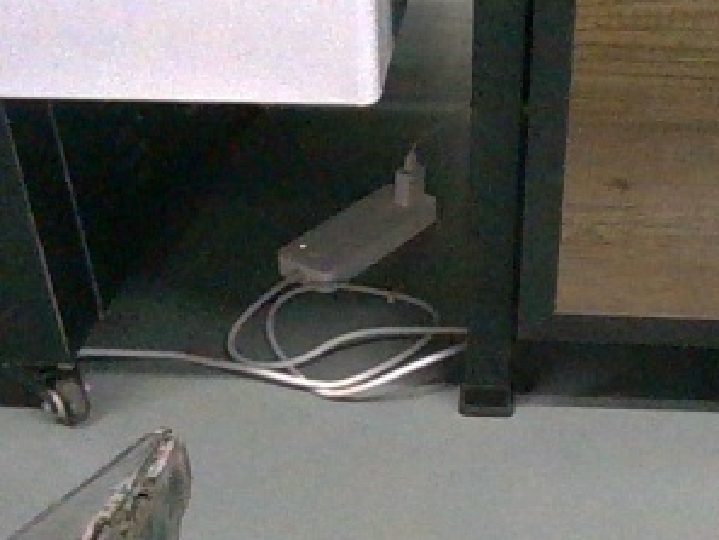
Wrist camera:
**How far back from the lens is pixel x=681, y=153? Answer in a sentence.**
Along the camera's viewing axis, pixel x=681, y=153 is 28.6 inches out.

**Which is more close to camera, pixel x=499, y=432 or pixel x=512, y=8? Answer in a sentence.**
Between pixel x=499, y=432 and pixel x=512, y=8, the one more in the foreground is pixel x=512, y=8.

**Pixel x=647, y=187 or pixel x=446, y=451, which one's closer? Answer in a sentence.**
Between pixel x=446, y=451 and pixel x=647, y=187, the one more in the foreground is pixel x=647, y=187.

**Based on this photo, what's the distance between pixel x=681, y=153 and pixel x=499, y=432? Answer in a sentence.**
Measured point to point, pixel x=681, y=153 and pixel x=499, y=432 are 12.6 inches apart.

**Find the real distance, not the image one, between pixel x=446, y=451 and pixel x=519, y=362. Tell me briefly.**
Straight-line distance, pixel x=446, y=451 to pixel x=519, y=362: 5.5 inches.

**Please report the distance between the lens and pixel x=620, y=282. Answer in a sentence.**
Pixel x=620, y=282 has a depth from the camera of 31.9 inches.

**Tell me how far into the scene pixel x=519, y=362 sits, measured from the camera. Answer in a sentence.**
Pixel x=519, y=362 appears at a camera distance of 38.6 inches.

